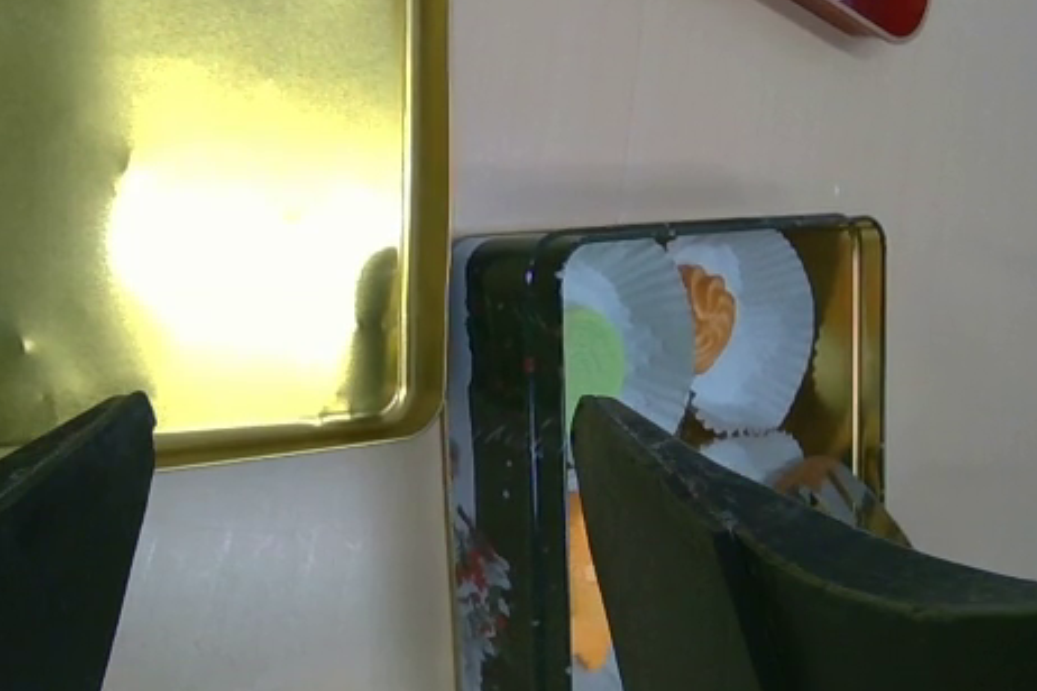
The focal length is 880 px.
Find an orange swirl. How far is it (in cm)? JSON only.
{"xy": [712, 303], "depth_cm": 32.8}
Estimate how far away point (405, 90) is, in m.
0.270
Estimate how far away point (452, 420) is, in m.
0.278
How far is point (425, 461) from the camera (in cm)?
28.3
